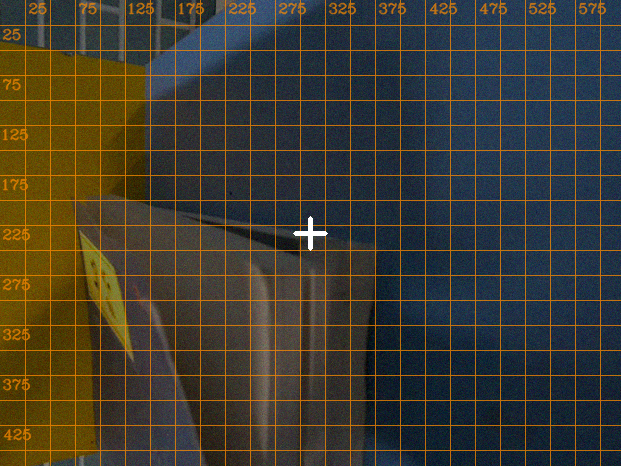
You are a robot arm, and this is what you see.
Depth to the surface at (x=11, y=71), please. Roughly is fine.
0.22 meters
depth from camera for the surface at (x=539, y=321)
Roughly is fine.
0.08 meters
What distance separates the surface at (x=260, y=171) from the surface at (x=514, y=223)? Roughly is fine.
0.09 meters
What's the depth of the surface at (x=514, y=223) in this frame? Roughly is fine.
0.09 meters
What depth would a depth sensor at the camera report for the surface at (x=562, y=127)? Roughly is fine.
0.08 meters
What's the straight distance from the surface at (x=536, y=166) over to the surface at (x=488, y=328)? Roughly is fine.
0.03 meters
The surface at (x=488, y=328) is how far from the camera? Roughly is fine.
0.09 meters
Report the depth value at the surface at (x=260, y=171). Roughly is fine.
0.16 meters
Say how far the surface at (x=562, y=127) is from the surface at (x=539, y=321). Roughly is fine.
0.03 meters
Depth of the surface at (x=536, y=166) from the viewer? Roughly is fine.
0.08 meters
